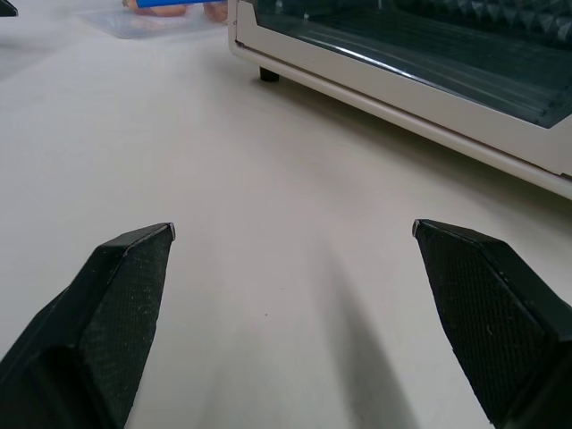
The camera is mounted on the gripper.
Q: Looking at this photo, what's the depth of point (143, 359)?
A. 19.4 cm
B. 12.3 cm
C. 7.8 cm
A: C. 7.8 cm
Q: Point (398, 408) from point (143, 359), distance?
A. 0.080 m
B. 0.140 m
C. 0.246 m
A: A. 0.080 m
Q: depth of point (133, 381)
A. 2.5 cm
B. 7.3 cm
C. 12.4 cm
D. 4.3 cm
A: B. 7.3 cm
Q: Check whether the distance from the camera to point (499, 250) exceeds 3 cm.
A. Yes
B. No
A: A. Yes
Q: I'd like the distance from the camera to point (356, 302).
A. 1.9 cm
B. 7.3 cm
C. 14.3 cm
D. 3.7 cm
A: C. 14.3 cm
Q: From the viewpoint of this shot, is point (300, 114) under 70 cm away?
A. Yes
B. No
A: A. Yes
